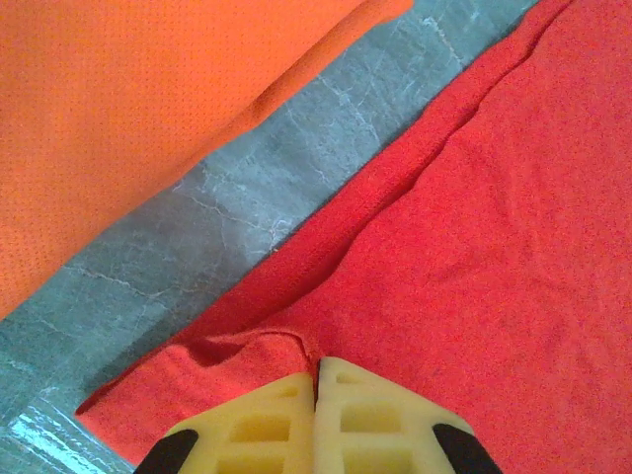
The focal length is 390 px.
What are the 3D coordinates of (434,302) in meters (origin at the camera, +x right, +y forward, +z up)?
(0.062, 0.193, -0.032)

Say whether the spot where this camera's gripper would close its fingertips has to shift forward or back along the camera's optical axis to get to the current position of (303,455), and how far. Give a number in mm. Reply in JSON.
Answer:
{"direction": "back", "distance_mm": 37}

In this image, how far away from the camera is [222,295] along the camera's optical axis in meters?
0.162

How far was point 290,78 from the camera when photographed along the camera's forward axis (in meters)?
0.125

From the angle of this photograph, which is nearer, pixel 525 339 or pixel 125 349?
pixel 125 349

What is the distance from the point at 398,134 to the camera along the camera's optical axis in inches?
7.13

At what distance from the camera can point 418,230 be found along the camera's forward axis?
185mm

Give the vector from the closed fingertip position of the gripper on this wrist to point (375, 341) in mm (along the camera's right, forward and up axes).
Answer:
(29, 91, -14)

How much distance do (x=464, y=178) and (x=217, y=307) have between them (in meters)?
0.133

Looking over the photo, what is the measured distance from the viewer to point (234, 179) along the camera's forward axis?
0.159 meters

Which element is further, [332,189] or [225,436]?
[332,189]

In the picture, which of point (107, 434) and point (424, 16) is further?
point (424, 16)

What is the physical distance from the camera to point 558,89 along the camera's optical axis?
20.8cm

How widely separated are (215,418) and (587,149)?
24.9 centimetres

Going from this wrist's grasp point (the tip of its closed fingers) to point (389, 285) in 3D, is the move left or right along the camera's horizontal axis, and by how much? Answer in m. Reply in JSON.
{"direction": "right", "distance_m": 0.036}

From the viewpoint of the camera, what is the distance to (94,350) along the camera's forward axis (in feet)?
0.501

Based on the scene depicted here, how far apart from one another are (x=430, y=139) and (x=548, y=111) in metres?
0.079

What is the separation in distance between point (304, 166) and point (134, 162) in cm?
8.1

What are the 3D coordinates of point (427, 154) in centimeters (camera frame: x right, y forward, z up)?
(5.5, 18.5, 4.0)

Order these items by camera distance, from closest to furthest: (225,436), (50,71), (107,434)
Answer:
(225,436)
(50,71)
(107,434)

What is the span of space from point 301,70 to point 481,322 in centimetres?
15.9

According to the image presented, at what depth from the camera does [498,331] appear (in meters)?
0.212

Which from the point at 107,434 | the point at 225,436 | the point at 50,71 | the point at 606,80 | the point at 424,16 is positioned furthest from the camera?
the point at 606,80

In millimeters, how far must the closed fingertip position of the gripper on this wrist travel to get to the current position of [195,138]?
70

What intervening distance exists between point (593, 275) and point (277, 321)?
20.9 cm

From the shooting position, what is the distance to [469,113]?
0.626 ft

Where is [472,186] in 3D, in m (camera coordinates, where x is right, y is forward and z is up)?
(0.081, 0.195, 0.026)
